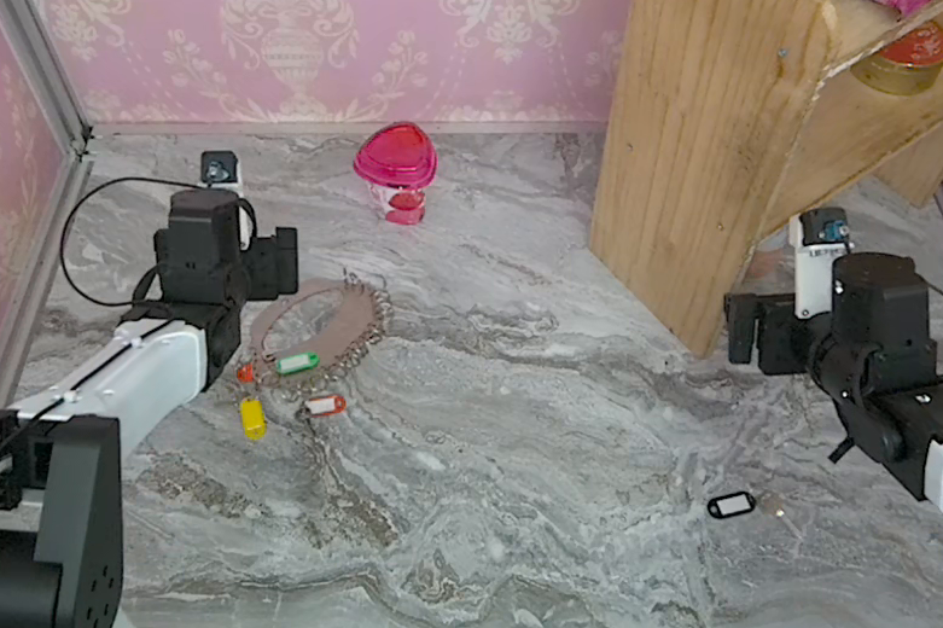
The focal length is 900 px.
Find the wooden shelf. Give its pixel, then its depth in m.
(746, 100), 0.754 m
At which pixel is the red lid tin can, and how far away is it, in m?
(909, 65), 0.949 m
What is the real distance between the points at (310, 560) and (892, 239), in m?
0.79
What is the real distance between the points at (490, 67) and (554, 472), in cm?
53.8
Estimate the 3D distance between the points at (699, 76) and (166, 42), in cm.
71.7
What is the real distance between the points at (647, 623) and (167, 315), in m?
0.51
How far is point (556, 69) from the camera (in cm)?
119.6
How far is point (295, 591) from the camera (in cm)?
84.5
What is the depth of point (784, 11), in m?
0.68
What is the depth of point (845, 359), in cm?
69.9
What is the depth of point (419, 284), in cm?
107.1
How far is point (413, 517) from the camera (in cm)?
88.9
